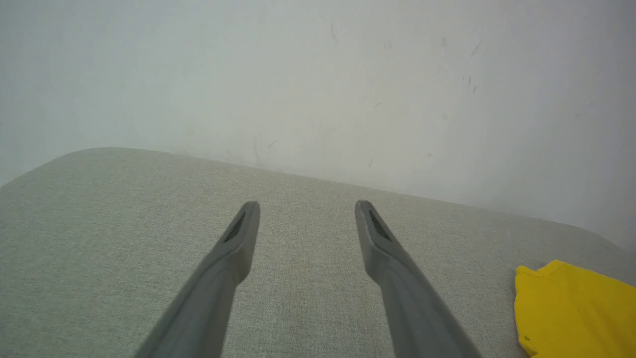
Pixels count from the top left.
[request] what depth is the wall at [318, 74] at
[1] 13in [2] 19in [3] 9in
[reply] [2] 19in
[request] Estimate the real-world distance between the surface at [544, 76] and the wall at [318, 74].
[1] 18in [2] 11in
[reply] [1] 18in
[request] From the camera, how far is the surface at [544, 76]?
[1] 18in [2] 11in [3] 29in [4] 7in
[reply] [1] 18in
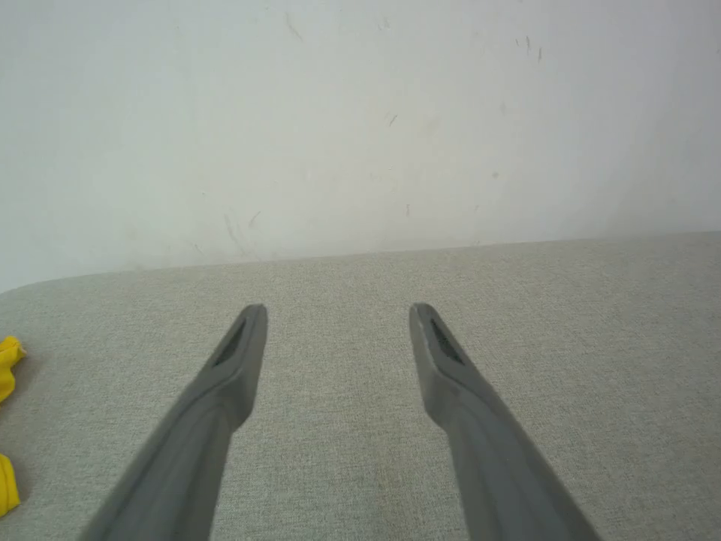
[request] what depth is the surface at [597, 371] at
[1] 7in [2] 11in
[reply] [2] 11in
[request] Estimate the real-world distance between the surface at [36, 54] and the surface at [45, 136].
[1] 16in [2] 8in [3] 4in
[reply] [3] 4in
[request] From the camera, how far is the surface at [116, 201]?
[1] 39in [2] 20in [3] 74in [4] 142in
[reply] [2] 20in
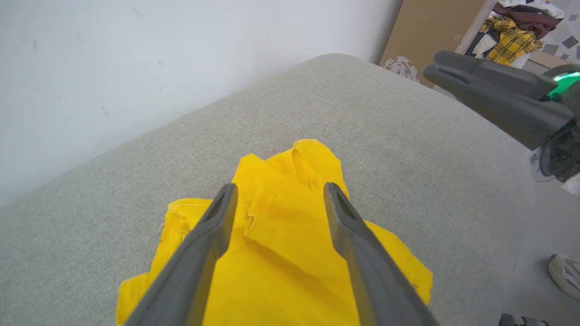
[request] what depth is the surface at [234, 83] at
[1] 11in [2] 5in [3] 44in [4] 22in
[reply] [4] 22in
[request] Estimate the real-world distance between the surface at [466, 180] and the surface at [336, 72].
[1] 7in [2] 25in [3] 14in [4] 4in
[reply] [3] 14in
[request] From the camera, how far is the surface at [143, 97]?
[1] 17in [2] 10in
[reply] [1] 17in
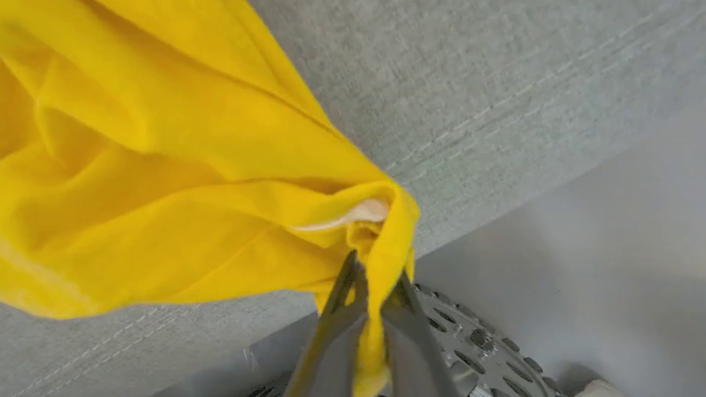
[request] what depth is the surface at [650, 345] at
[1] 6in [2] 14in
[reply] [2] 14in
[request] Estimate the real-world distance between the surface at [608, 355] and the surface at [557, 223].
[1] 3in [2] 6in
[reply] [2] 6in
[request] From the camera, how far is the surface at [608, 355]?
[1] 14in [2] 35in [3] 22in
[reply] [1] 14in
